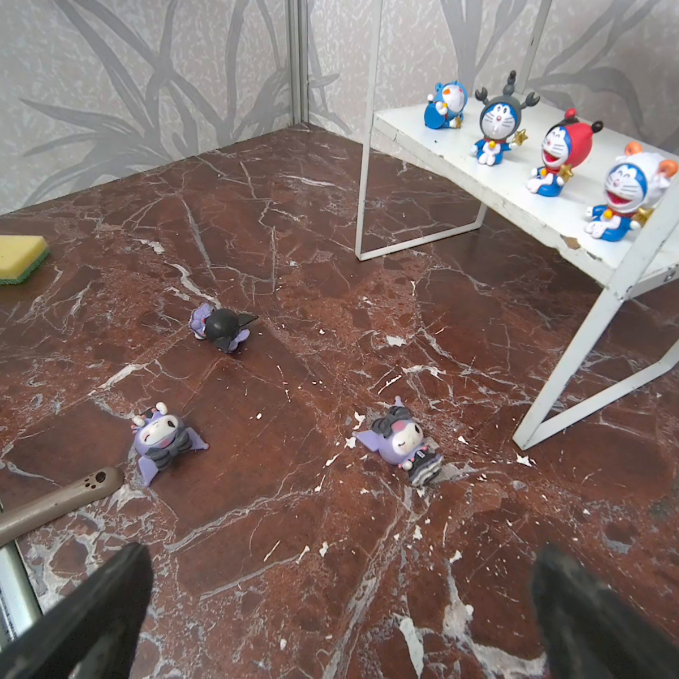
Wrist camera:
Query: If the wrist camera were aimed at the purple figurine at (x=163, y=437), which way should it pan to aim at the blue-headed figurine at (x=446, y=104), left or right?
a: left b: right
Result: b
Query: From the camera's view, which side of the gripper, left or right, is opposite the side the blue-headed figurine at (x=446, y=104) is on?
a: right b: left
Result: b
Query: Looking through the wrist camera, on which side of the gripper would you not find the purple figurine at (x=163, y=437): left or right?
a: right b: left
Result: a
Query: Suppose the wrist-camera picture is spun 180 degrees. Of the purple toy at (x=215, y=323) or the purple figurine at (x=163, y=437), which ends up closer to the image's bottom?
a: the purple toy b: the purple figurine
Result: a
